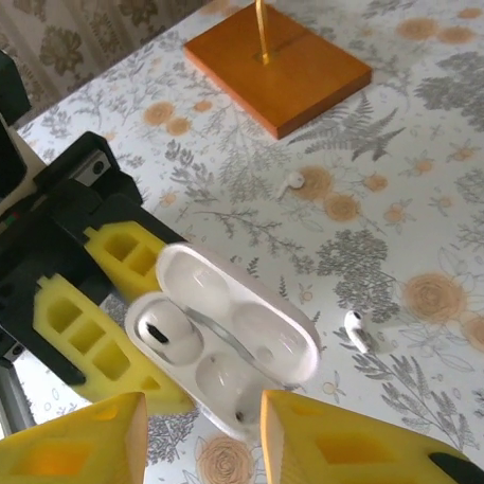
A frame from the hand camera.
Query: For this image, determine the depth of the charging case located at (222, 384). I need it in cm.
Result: 12.7cm
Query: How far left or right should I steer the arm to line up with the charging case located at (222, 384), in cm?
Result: right 0.6cm
